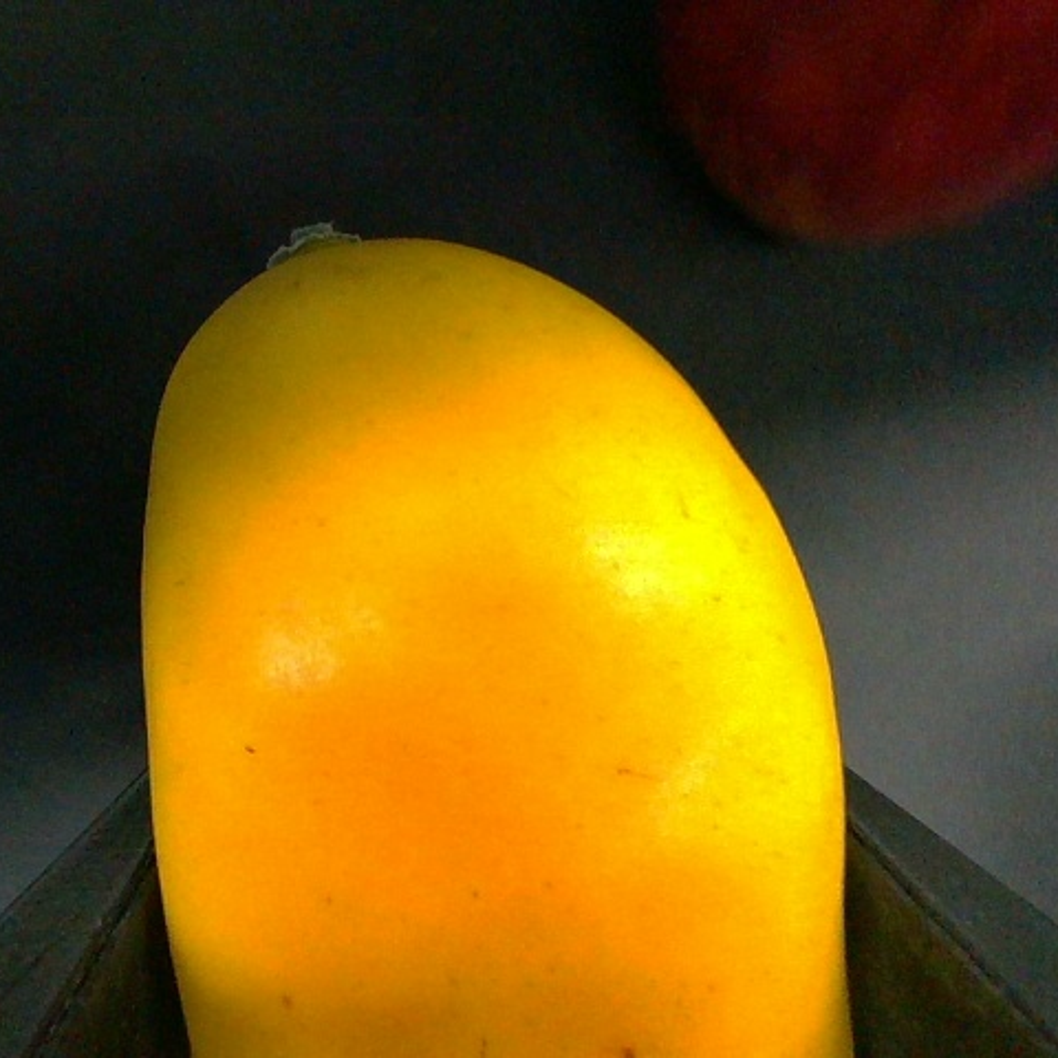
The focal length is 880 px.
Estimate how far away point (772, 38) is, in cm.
12.5
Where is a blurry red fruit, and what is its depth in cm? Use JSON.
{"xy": [887, 100], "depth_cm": 11.8}
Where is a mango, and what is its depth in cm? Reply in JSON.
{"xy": [490, 686], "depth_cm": 6.4}
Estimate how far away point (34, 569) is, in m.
0.164
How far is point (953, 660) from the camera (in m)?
0.165
